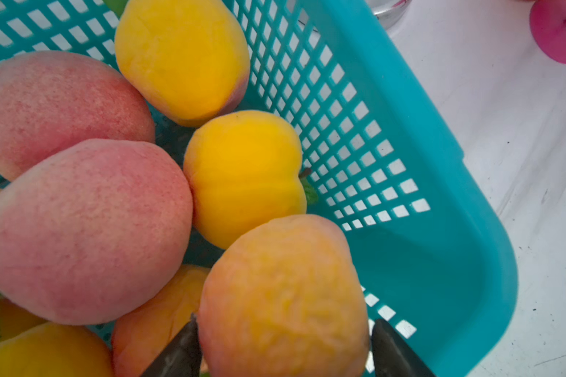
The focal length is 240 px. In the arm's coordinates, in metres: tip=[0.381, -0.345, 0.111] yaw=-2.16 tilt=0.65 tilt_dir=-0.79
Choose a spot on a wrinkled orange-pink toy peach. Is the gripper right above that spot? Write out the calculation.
Wrinkled orange-pink toy peach: at (282, 301)
Spot straight below the gripper: (280, 329)
Offset right in the image ≈ -0.003 m
Offset up in the image ≈ 0.016 m
Image right, in the arm's axes = (cos(yaw), sin(yaw)) = (cos(-2.16), sin(-2.16)) = (-0.556, -0.831)
Image up, in the arm's axes = (-sin(yaw), cos(yaw)) = (0.831, -0.556)
Move = offset right × image right + offset up × image up = -0.003 × (-0.556, -0.831) + 0.016 × (0.831, -0.556) = (0.015, -0.006) m
Target = tip + move = (0.381, -0.345) + (0.015, -0.006) = (0.396, -0.351) m
Length of the move = √(0.015² + (-0.006)²) = 0.016 m
Lined up (within 0.02 m)? 0.016 < 0.02, so yes
